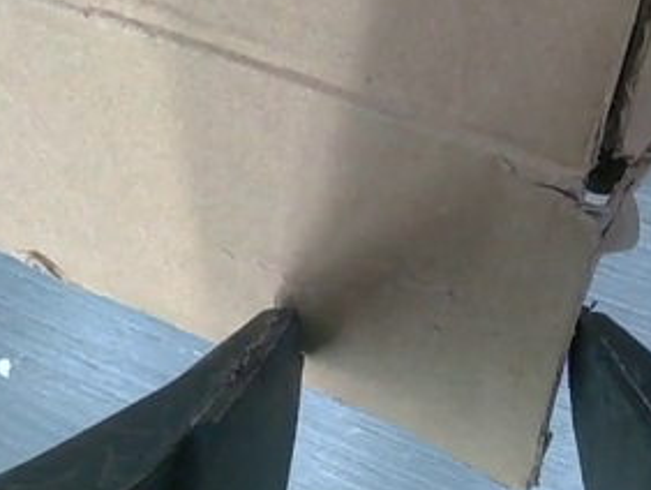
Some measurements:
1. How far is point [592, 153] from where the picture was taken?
From where the picture was taken, point [592, 153] is about 11.1 centimeters away.
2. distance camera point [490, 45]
Measured from the camera, point [490, 45] is 11.1 centimeters away.
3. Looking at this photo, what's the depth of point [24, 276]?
Looking through the camera, point [24, 276] is about 30.3 centimeters away.
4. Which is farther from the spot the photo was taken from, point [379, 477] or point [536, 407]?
Comparing point [379, 477] with point [536, 407], the object at greater depth is point [379, 477].
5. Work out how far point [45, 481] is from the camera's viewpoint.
The camera sees point [45, 481] at a depth of 8.4 centimeters.
